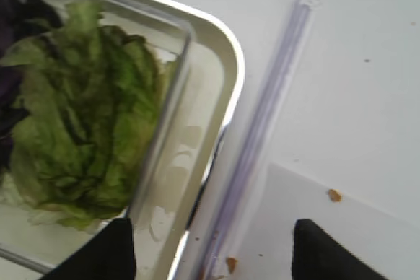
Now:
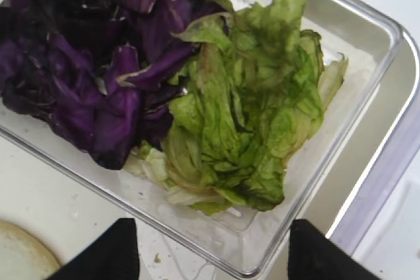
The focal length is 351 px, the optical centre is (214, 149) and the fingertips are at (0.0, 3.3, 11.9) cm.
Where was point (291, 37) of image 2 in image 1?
[91, 47]
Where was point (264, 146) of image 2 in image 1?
[106, 154]
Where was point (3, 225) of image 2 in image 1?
out of view
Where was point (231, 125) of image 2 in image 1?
[67, 140]
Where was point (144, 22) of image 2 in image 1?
out of view
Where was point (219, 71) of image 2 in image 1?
[44, 89]
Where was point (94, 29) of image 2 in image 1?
out of view
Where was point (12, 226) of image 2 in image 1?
out of view
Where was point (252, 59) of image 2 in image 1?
[71, 73]
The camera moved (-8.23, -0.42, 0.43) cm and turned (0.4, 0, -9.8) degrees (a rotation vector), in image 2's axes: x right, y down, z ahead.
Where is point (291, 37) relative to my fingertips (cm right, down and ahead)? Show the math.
Same point in image 1: (91, 47)
Lens distortion: small
Without the rotation = (91, 47) rotated by (-0.4, 0, 9.8) degrees = (110, 30)
Shift in x = 110 − 291 = -181 px
Pixels from centre = 110 − 214 = -104 px
Depth = (focal length × move right − pixels from centre × move ahead) / shift = (351 × (-8.23) − (-104) × 0.43) / (-181) = (-2888.73 − (-44.72)) / (-181) = -2844.01 / (-181) = 15.7 cm
Right of the camera = (x − centre x) × depth / focal length = (291 − 214) × 15.7 / 351 = 3.4 cm
Down from the camera = (y − centre y) × depth / focal length = (37 − 149) × 15.7 / 351 = -5.0 cm
From the fingertips = (right, down, depth) − fingertips = (3.4, -5.0, 15.7) − (0.0, 3.3, 11.9) = (3.4, -8.3, 3.8) cm
Would the fingertips close on that exact spot? no
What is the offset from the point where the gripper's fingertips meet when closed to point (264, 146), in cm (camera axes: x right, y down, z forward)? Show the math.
Same point in image 1: (106, 154)
Lens distortion: small
Without the rotation = (106, 154) rotated by (-0.4, 0, 9.8) degrees = (107, 138)
Shift in x = 107 − 264 = -157 px
Pixels from centre = 107 − 214 = -107 px
Depth = (focal length × move right − pixels from centre × move ahead) / shift = (351 × (-8.23) − (-107) × 0.43) / (-157) = (-2888.73 − (-46.01)) / (-157) = -2842.72 / (-157) = 18.1 cm
Right of the camera = (x − centre x) × depth / focal length = (264 − 214) × 18.1 / 351 = 2.6 cm
Down from the camera = (y − centre y) × depth / focal length = (146 − 149) × 18.1 / 351 = -0.2 cm
From the fingertips = (right, down, depth) − fingertips = (2.6, -0.2, 18.1) − (0.0, 3.3, 11.9) = (2.6, -3.5, 6.2) cm
Would the fingertips close on that exact spot? no
